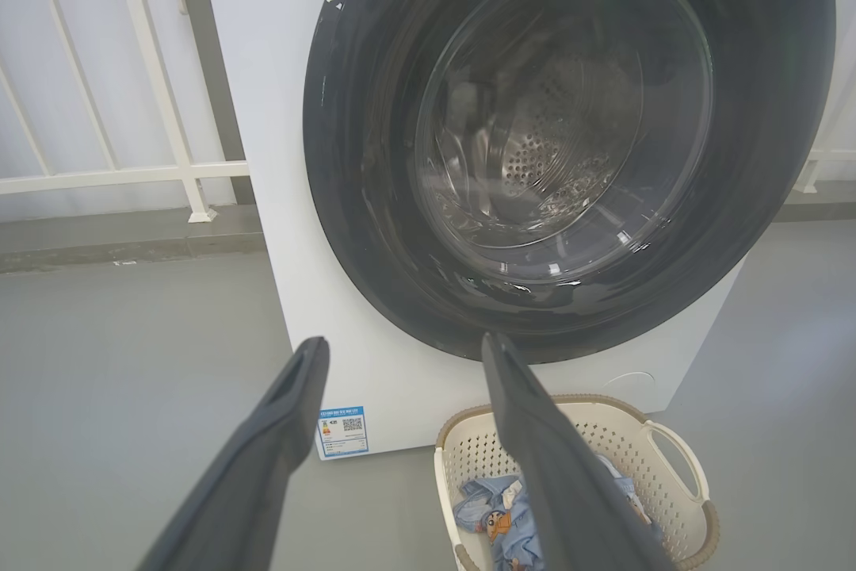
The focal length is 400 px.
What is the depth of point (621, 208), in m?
0.458
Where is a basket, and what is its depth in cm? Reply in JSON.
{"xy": [616, 429], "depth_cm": 53.2}
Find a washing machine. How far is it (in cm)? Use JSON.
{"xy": [528, 155], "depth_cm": 43.1}
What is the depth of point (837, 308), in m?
0.911
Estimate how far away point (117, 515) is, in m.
0.525
